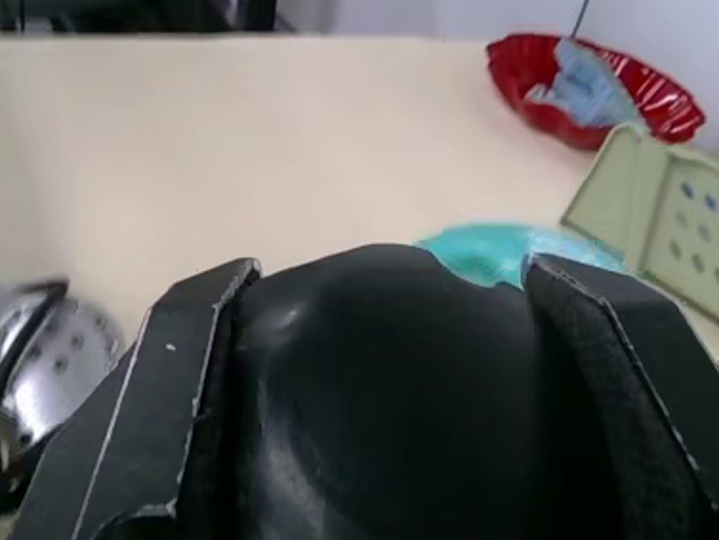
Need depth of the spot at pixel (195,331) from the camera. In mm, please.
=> Roughly 77 mm.
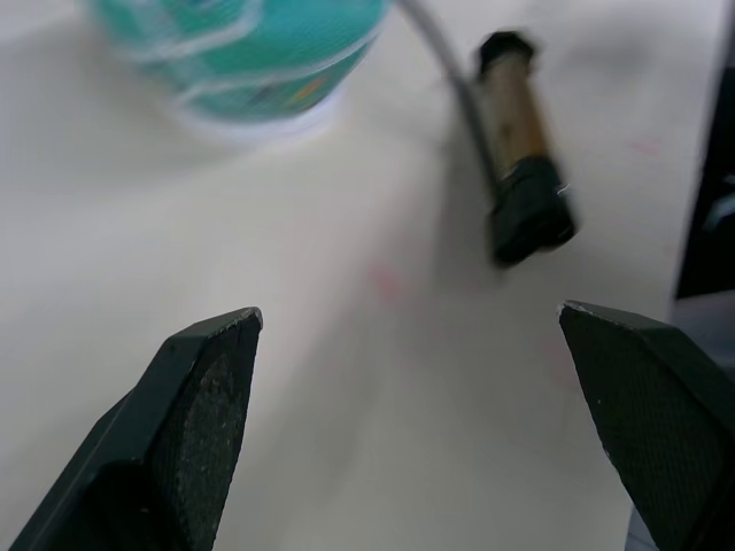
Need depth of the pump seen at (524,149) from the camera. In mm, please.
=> Roughly 241 mm.
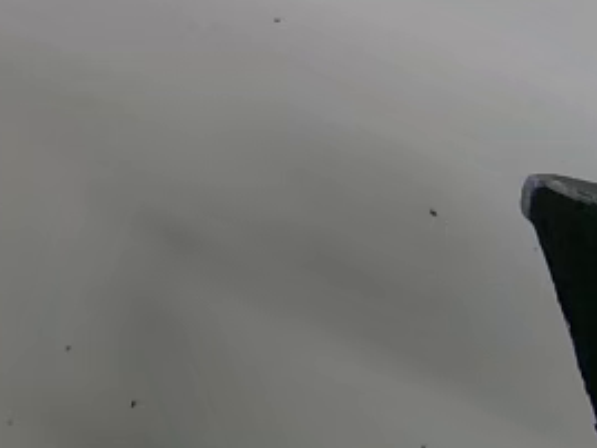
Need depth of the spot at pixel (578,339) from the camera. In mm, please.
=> Roughly 100 mm.
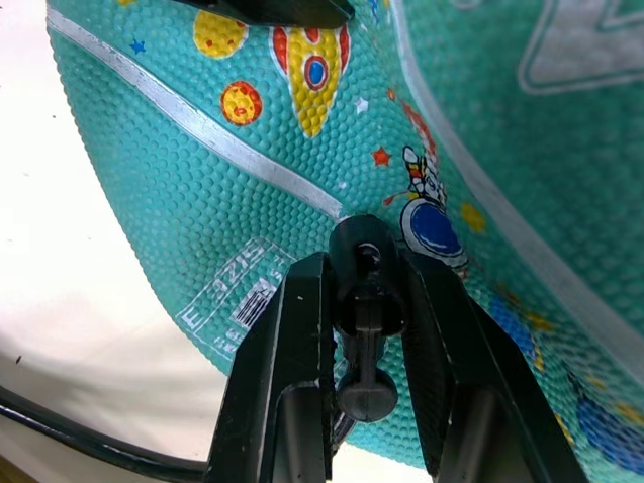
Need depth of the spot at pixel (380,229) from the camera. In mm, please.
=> Roughly 97 mm.
